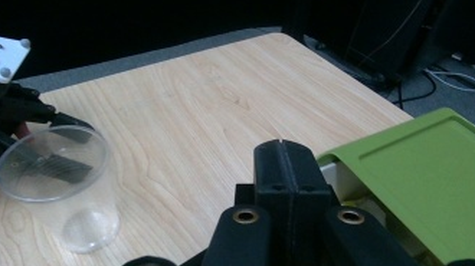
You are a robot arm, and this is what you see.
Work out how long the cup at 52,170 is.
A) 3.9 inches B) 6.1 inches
A) 3.9 inches
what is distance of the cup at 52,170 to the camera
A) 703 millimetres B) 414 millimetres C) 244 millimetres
C) 244 millimetres
